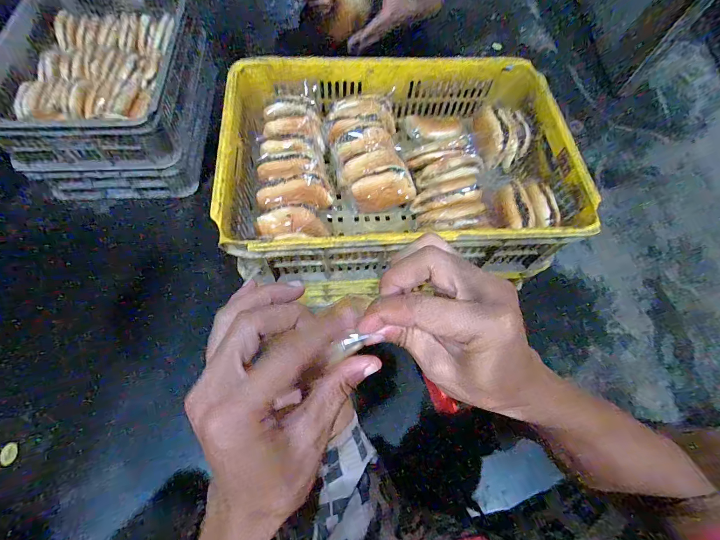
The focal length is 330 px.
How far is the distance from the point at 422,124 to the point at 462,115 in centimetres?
11.6

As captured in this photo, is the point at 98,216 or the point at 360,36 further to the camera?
the point at 98,216

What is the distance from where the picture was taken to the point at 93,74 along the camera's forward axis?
3.052ft

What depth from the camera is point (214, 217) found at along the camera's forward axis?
49.1cm

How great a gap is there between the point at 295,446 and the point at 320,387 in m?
0.032

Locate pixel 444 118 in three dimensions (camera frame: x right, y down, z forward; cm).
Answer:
(19.1, -34.2, 74.9)

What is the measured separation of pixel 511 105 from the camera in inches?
27.87

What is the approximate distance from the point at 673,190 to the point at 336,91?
60.7cm

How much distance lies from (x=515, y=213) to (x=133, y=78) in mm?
1081

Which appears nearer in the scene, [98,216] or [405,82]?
[405,82]

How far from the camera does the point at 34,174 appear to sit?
889mm

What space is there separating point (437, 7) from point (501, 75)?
0.641 feet

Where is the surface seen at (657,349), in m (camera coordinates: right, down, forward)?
(0.453, 0.121, 0.506)

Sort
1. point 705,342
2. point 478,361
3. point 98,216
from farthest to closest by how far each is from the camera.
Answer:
point 98,216 > point 705,342 > point 478,361

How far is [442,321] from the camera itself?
18.2 centimetres

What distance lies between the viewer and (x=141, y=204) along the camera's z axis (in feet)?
3.298

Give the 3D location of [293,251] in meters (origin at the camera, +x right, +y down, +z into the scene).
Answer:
(-0.098, -0.028, 0.492)

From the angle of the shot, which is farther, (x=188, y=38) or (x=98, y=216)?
(x=98, y=216)

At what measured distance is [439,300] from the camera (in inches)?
7.31

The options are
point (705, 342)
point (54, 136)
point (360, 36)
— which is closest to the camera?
point (705, 342)

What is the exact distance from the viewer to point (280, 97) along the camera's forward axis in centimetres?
69.3

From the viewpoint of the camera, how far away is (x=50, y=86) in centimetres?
88.4

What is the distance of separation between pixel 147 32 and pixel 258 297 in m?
1.241
